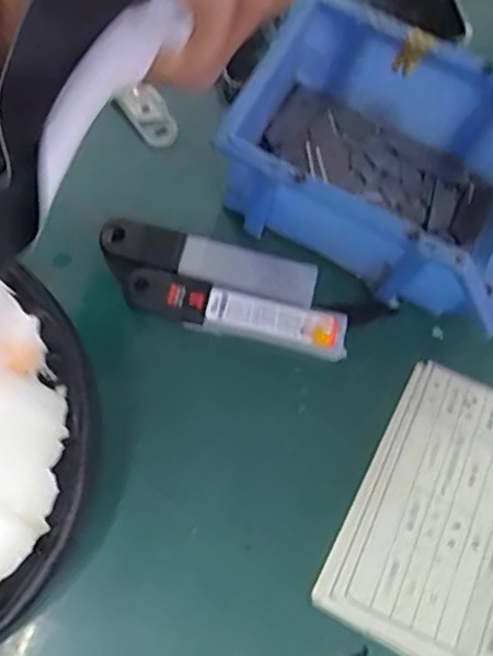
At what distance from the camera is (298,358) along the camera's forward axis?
0.38m

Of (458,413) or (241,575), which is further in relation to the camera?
(458,413)

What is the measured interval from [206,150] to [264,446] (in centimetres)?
18.7

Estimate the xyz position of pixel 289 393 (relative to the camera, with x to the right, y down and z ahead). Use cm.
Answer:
(2.4, 3.8, 37.4)

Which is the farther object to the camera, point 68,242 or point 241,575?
point 68,242

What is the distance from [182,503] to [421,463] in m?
0.13

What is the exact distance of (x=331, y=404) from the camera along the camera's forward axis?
374 mm

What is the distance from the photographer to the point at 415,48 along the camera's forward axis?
364 millimetres

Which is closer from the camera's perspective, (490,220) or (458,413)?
(458,413)

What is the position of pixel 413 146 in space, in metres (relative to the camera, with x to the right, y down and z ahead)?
(0.102, -0.112, 0.413)

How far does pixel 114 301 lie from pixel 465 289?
0.624 ft

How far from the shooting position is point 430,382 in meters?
0.38

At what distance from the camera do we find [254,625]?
1.097 feet

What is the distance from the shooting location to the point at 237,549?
0.34 metres

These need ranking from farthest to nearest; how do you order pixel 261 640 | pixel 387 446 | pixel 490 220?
pixel 490 220 → pixel 387 446 → pixel 261 640

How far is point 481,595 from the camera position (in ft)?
1.16

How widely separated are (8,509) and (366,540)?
18.7 centimetres

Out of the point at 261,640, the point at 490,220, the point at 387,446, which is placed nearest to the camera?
the point at 261,640

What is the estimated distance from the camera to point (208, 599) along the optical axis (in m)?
0.34

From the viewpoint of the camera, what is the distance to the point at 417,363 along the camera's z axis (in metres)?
0.38

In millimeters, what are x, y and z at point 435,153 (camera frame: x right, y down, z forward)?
(115, -106, 411)

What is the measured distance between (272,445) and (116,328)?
11.1 cm

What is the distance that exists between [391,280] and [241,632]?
20.7cm
